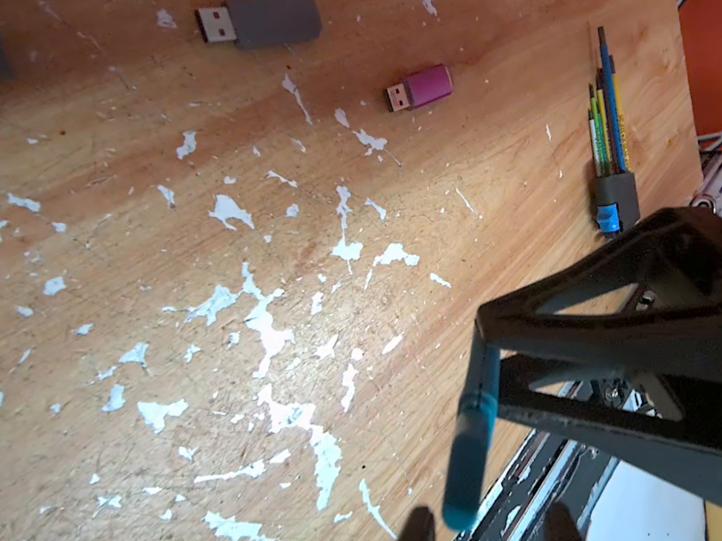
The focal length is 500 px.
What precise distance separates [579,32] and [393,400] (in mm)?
300

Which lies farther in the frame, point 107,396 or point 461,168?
point 461,168

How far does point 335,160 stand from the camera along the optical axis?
10.00 inches

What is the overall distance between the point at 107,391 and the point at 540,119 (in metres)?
0.293

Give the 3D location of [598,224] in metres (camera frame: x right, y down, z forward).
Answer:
(0.199, -0.036, 0.382)

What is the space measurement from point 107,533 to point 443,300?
179 millimetres

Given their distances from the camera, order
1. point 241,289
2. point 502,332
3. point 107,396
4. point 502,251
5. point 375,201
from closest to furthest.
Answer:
point 502,332 < point 107,396 < point 241,289 < point 375,201 < point 502,251

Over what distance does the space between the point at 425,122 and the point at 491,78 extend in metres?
0.067

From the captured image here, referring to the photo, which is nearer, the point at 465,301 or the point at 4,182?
the point at 4,182

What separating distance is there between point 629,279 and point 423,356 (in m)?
0.154

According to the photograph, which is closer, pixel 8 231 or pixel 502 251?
pixel 8 231

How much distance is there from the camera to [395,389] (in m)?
0.285

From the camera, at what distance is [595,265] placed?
15.3 cm

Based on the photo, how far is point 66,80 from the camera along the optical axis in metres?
0.197

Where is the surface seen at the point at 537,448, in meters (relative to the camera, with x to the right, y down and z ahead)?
(0.139, 0.130, 0.371)

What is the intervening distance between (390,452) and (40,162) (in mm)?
199

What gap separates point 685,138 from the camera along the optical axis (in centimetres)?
49.2

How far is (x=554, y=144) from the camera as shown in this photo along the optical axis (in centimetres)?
35.3

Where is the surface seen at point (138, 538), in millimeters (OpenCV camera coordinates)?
(-79, 95, 222)

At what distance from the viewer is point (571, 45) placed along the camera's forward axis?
0.357 metres

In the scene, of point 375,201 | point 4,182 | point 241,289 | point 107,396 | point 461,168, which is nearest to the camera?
point 4,182

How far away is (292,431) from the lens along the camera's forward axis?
0.254 m

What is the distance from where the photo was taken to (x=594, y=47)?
376 mm
